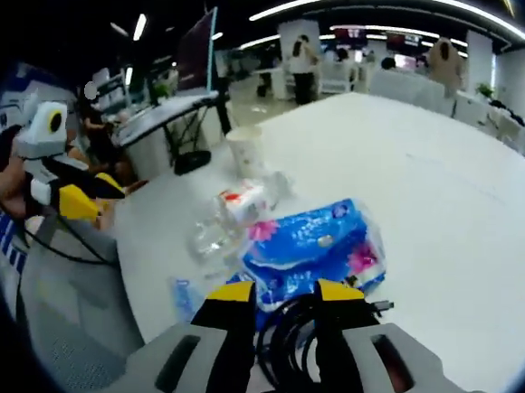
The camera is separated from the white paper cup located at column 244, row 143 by 303 millimetres.
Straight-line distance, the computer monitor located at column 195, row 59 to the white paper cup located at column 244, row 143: 365 millimetres.
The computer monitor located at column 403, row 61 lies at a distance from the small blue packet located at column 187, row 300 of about 3640 millimetres.
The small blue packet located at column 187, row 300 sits 166 millimetres from the camera.
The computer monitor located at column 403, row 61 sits 2047 millimetres from the camera.
